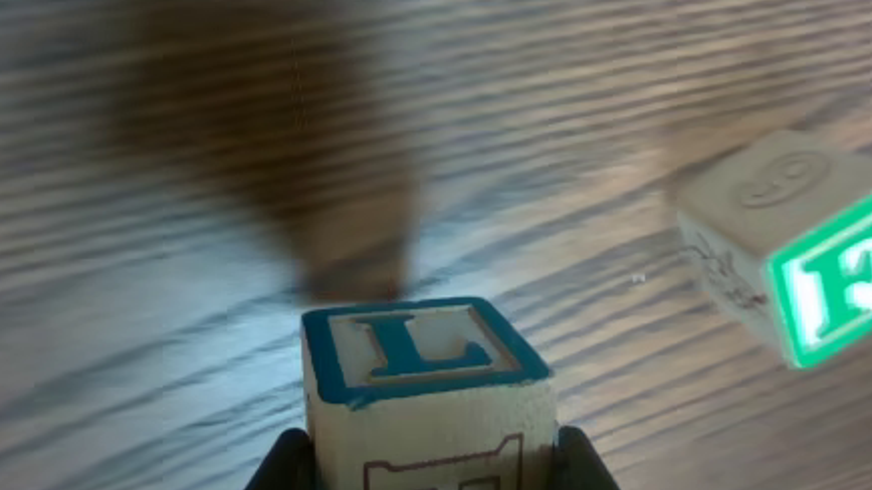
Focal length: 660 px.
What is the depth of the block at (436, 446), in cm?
8.3
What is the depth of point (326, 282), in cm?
12.5
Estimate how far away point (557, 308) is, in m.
0.141
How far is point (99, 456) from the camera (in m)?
0.130
